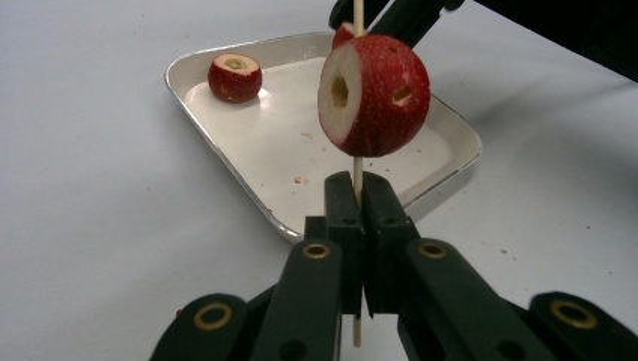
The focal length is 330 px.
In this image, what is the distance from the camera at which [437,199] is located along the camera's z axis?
0.601 ft

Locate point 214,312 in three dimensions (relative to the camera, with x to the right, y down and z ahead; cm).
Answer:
(-1.8, 2.3, 5.6)

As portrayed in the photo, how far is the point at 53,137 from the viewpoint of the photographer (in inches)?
6.10

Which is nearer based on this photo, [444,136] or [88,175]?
[88,175]

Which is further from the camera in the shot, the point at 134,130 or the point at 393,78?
the point at 134,130

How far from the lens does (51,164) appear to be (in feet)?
0.475

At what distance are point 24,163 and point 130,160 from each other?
0.041 meters

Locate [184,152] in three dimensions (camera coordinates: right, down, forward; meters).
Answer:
(-0.068, -0.014, 0.166)

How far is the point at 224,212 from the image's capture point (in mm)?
148

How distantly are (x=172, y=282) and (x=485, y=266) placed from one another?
0.466 ft

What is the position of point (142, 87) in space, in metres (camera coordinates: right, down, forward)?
(-0.104, -0.054, 0.192)

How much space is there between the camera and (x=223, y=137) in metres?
0.175

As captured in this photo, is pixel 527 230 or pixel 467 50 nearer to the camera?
pixel 527 230

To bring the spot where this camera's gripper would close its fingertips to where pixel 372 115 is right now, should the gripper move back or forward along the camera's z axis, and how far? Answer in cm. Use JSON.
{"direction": "back", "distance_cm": 3.9}

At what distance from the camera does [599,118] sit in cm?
30.1

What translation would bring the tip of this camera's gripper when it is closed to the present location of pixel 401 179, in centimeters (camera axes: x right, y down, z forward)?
(3.6, -0.7, 7.1)

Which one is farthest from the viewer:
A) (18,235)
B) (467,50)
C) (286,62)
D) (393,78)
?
(467,50)

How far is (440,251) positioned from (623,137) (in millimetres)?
331

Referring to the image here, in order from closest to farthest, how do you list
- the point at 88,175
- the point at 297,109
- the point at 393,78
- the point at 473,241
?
1. the point at 393,78
2. the point at 88,175
3. the point at 473,241
4. the point at 297,109

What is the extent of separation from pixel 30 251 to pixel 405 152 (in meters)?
0.184

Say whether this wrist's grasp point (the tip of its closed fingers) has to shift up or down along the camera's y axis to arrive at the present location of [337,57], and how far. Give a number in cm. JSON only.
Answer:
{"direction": "up", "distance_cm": 3.7}

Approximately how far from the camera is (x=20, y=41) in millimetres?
196

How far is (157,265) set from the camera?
0.126m

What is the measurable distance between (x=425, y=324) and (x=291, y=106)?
0.166 m

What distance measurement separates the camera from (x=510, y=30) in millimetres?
422

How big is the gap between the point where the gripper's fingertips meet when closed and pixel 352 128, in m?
0.040

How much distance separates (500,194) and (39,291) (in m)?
0.226
